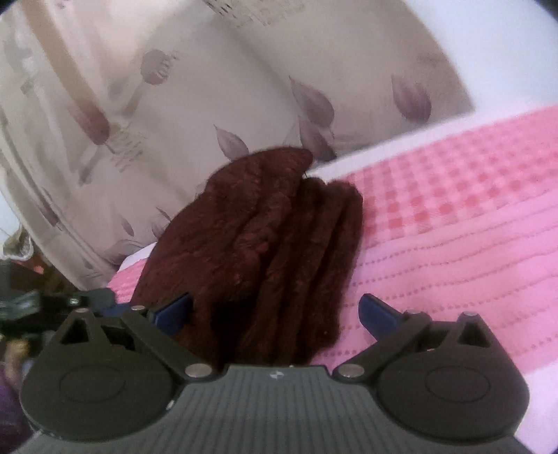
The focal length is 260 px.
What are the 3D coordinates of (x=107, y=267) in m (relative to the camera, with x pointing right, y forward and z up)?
(-0.624, 0.821, -0.140)

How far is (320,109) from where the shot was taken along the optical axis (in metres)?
0.339

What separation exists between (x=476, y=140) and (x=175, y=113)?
1.632 ft

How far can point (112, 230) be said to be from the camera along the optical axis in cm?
74.6

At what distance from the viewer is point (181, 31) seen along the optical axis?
1.057ft

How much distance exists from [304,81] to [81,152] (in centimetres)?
65.0

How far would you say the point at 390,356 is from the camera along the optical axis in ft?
0.198

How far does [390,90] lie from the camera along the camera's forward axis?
300 mm

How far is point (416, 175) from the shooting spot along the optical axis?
24.6 centimetres

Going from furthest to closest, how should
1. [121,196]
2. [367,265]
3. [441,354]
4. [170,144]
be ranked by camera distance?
[121,196] > [170,144] > [367,265] > [441,354]

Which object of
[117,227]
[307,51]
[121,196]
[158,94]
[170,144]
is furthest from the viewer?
[117,227]

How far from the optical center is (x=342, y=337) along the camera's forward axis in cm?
15.8

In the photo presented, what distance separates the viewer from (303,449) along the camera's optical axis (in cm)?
3.3

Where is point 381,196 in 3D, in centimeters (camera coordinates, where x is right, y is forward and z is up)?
(11.7, 25.9, 3.7)

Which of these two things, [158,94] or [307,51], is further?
[158,94]

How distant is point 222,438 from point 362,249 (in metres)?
0.201

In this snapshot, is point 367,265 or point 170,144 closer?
point 367,265

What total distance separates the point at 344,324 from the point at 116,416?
0.156m

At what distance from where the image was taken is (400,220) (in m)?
0.212

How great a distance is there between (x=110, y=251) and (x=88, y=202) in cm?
19.7

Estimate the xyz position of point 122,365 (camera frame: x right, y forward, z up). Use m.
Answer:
(-0.038, 0.050, -0.034)

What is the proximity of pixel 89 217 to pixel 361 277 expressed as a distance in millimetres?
869

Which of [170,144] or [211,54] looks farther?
[170,144]
